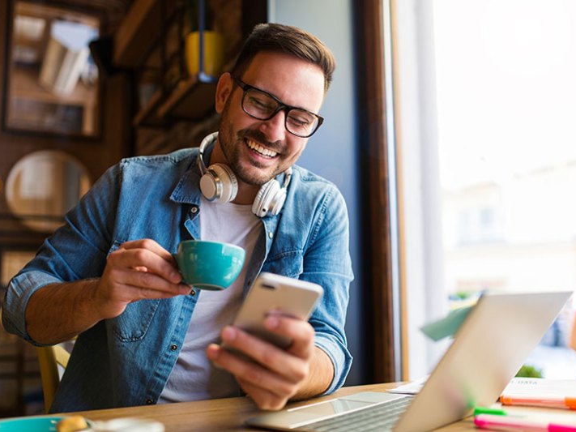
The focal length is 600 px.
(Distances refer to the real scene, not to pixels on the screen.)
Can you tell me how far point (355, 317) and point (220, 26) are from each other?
148 centimetres

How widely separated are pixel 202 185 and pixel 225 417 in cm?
60

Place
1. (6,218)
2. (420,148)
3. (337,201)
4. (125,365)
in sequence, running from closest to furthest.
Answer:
(125,365)
(337,201)
(420,148)
(6,218)

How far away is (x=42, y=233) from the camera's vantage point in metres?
3.62

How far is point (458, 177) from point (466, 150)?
0.31 feet

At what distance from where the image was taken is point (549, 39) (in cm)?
186

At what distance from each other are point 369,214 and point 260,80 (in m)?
0.89

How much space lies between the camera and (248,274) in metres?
1.38

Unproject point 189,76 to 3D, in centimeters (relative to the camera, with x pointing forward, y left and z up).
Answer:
(259, 43, 61)

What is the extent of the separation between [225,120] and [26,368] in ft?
8.88

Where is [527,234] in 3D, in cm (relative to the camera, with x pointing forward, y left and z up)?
(202, -81, -6)

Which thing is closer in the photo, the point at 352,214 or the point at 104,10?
the point at 352,214

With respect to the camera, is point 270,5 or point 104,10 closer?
point 270,5

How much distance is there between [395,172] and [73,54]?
2699 mm

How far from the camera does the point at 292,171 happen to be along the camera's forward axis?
5.05 ft

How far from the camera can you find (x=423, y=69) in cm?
208

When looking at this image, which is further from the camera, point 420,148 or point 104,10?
point 104,10

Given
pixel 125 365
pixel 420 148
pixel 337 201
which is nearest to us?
pixel 125 365

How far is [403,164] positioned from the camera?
2035 millimetres

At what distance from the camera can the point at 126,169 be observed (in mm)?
1418

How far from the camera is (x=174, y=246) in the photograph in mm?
1361

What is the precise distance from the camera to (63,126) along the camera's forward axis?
3802mm

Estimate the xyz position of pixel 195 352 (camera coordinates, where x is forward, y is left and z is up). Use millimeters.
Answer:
(1331, 206, -306)
